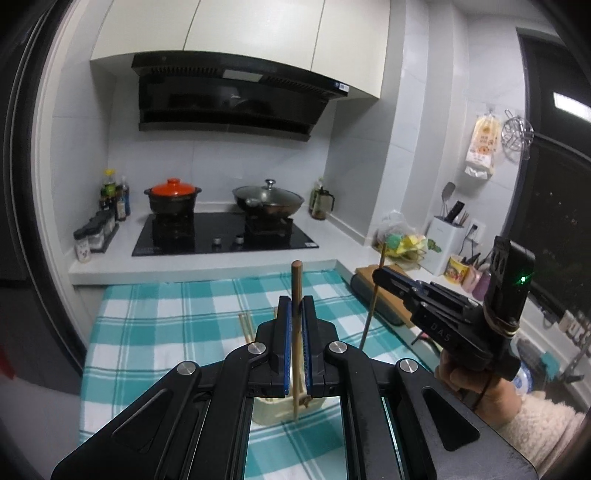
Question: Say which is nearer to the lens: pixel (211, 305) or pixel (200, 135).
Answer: Pixel (211, 305)

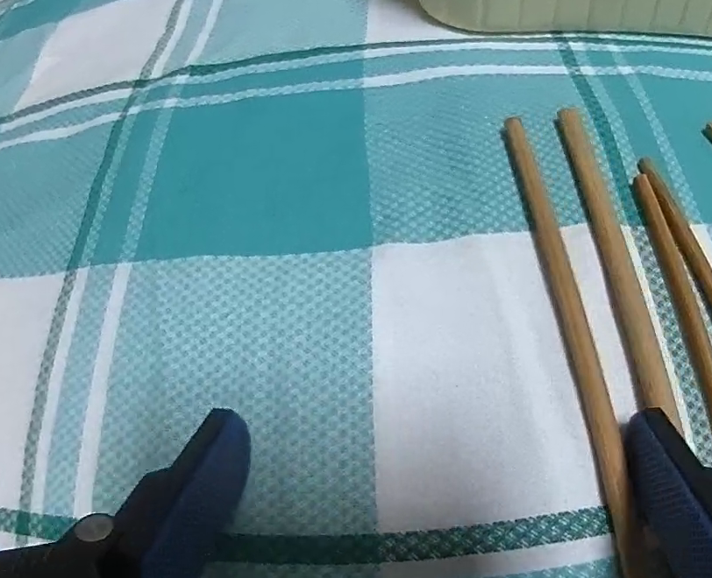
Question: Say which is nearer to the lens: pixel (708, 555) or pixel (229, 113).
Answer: Pixel (708, 555)

